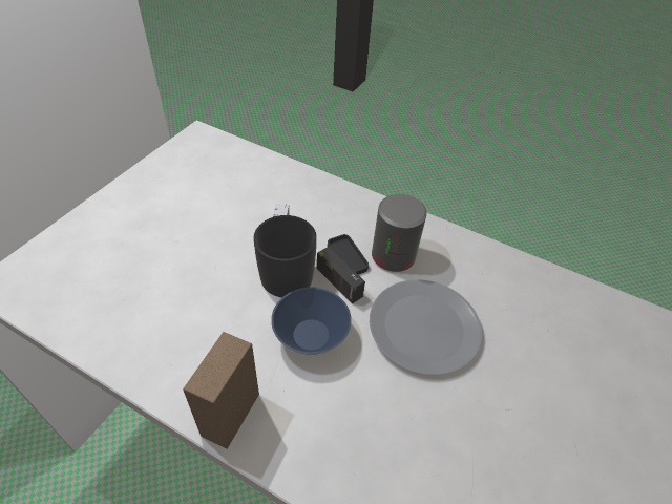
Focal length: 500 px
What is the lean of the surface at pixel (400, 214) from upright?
90 degrees

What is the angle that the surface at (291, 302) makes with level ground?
58 degrees

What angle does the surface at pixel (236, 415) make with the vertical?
0 degrees

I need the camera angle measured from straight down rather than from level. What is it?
42 degrees

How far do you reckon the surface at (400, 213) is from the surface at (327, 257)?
5.2 inches

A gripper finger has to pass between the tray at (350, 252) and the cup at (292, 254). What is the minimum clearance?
1.8 inches

